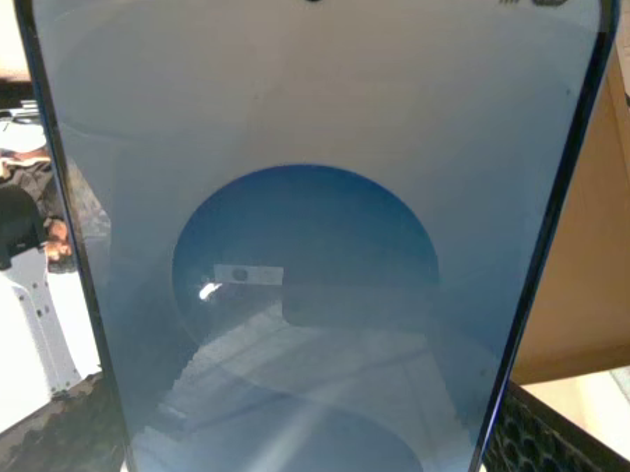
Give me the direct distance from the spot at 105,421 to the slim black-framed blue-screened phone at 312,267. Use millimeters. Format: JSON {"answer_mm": 48}
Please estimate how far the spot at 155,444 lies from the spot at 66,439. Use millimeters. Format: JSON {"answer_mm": 25}
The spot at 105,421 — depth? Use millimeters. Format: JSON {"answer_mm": 81}
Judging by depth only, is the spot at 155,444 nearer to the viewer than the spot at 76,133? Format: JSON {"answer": false}
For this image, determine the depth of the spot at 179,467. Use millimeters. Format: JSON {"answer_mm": 94}
